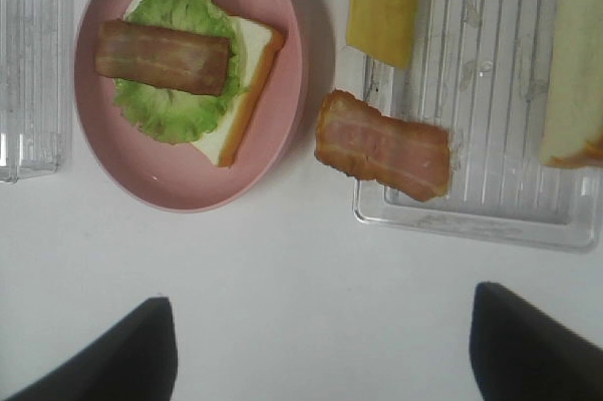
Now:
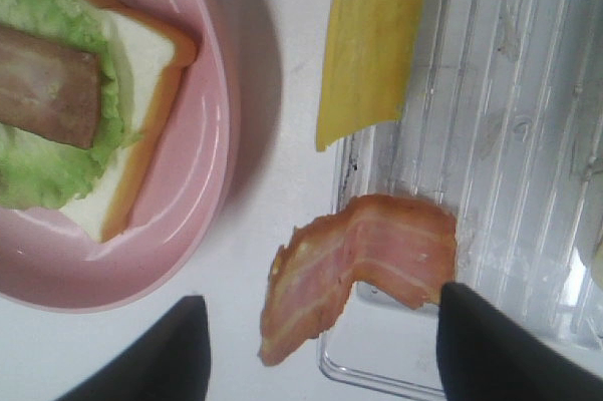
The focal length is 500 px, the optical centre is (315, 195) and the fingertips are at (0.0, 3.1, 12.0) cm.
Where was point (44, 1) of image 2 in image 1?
[201, 12]
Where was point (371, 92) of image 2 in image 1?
[385, 41]
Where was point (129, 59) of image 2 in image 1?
[245, 43]
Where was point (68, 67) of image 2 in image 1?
[210, 48]
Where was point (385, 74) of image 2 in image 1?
[396, 39]
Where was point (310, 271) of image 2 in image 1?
[345, 126]
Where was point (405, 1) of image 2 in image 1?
out of view
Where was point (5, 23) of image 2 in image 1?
[176, 29]
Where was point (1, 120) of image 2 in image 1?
[167, 86]
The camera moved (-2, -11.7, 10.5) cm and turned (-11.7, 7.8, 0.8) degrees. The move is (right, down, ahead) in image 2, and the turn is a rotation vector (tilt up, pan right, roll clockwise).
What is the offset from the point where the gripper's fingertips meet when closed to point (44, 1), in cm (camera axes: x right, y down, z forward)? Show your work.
Same point in image 1: (201, 12)
Lens distortion: small
Without the rotation = (201, 12) rotated by (11.7, -7.8, -0.8) degrees = (106, -125)
Shift in y = -125 - 1 = -126 px
Pixels from centre = -125 - 195 = -320 px
Depth = (focal length * move down - pixels from centre * move ahead) / shift = (500 * (-11.7) - (-320) * 10.5) / (-126) = (-5850 - (-3360)) / (-126) = -2490 / (-126) = 19.8 cm
Right of the camera: about -10.6 cm
Down from the camera: about -7.6 cm
Offset = (right, down, depth) - fingertips = (-10.6, -7.6, 19.8) - (0.0, 3.1, 12.0) = (-10.6, -10.7, 7.8) cm
Is that point where the fingertips would close? no
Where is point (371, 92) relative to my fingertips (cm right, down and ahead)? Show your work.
Same point in image 1: (385, 41)
Lens distortion: small
Without the rotation = (385, 41) rotated by (11.7, -7.8, -0.8) degrees = (316, -79)
Shift in y = -79 - 92 = -171 px
Pixels from centre = -79 - 195 = -274 px
Depth = (focal length * move down - pixels from centre * move ahead) / shift = (500 * (-11.7) - (-274) * 10.5) / (-171) = (-5850 - (-2877)) / (-171) = -2973 / (-171) = 17.4 cm
Right of the camera = (x - centre x) * depth / focal length = (371 - 315) * 17.4 / 500 = 1.9 cm
Down from the camera = (y - centre y) * depth / focal length = (92 - 195) * 17.4 / 500 = -3.6 cm
Offset = (right, down, depth) - fingertips = (1.9, -3.6, 17.4) - (0.0, 3.1, 12.0) = (1.9, -6.7, 5.4) cm
Is that point where the fingertips would close? no
